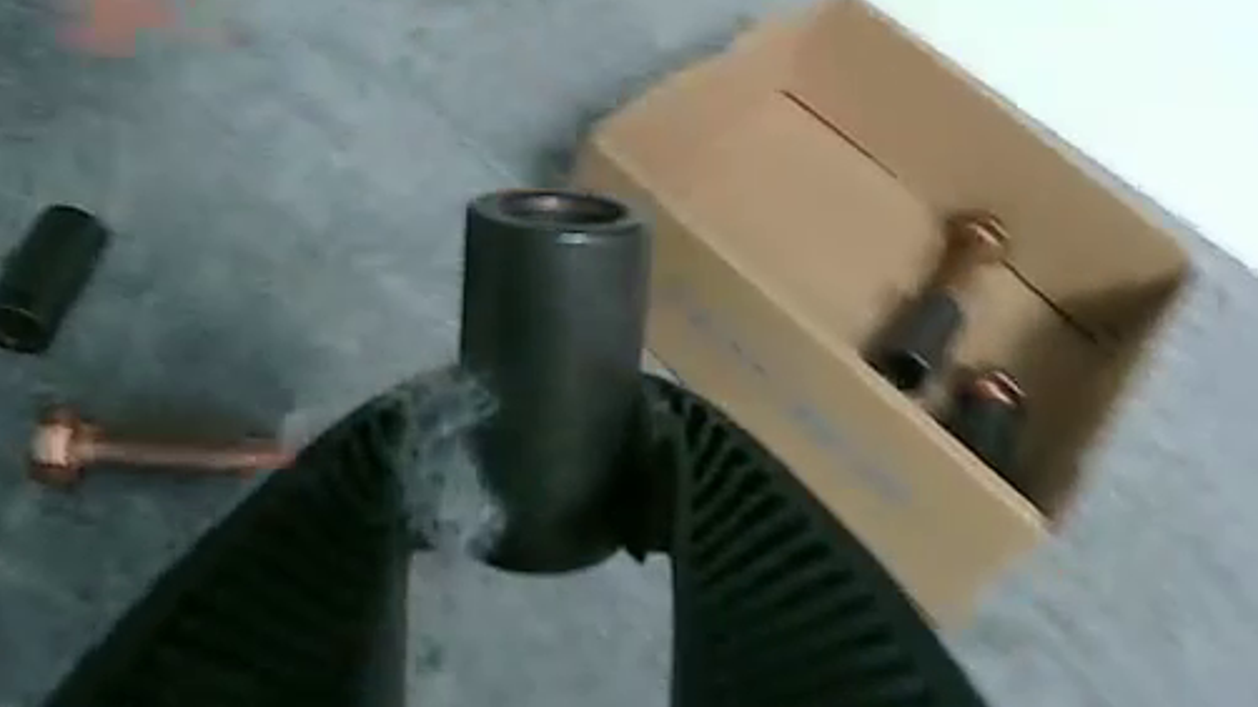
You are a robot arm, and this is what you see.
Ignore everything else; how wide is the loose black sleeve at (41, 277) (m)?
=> roughly 0.019 m
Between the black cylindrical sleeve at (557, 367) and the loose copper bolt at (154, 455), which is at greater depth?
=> The loose copper bolt lies farther out.
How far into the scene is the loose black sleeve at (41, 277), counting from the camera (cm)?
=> The depth is 27.1 cm.
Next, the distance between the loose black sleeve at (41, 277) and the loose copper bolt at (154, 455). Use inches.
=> Straight line: 2.1 in.
